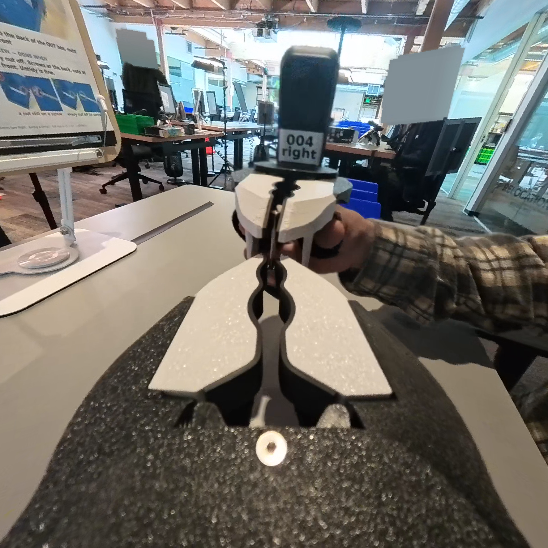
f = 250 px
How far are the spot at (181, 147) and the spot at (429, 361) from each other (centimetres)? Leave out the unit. 268.5
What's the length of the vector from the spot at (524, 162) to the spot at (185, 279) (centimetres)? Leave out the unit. 424.3
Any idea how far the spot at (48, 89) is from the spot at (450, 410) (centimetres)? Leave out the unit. 50.8
